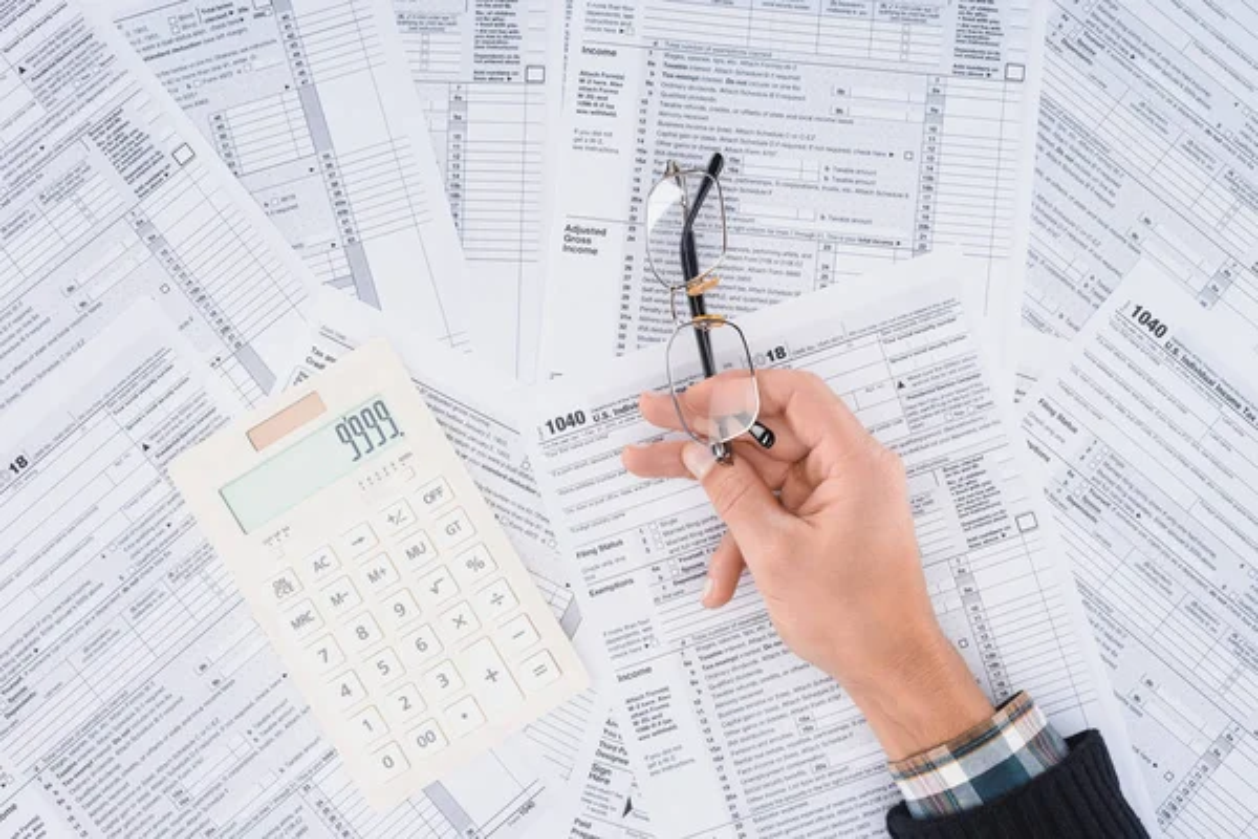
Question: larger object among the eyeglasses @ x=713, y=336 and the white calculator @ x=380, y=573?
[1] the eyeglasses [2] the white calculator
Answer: [2] the white calculator

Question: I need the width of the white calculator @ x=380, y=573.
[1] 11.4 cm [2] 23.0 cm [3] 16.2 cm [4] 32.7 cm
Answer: [1] 11.4 cm

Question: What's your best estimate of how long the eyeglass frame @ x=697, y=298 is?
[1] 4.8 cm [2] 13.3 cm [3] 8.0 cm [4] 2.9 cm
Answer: [2] 13.3 cm

